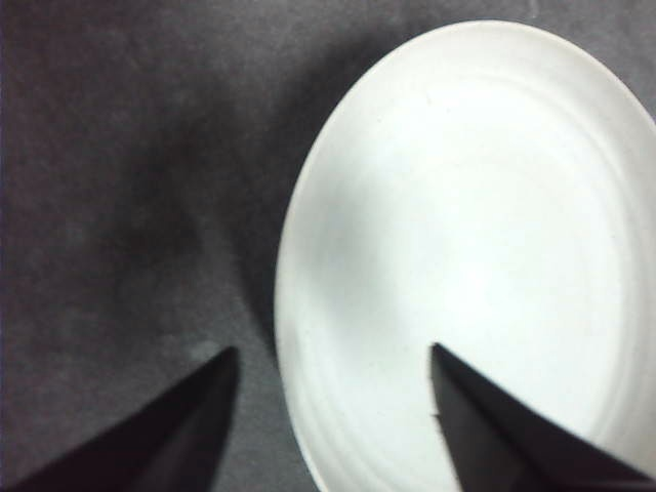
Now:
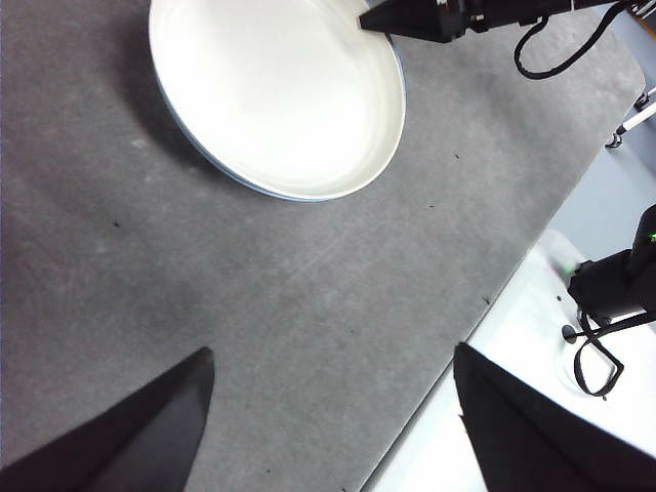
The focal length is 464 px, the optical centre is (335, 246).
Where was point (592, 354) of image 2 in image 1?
out of view
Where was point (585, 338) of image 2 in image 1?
out of view
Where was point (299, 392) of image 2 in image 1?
out of view
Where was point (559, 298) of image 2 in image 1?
out of view
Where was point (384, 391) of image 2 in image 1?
out of view
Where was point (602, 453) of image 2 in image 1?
on the gripper
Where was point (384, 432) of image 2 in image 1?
out of view
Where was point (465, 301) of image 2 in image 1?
out of view
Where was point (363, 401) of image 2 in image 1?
out of view
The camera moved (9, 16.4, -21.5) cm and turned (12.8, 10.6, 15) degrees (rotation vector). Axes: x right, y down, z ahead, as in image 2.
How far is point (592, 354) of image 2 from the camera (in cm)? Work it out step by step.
Match in image 1: out of view, so can't triangulate
Depth: about 49.3 cm
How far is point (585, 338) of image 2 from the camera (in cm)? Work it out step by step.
Match in image 1: out of view, so can't triangulate
Depth: about 49.6 cm
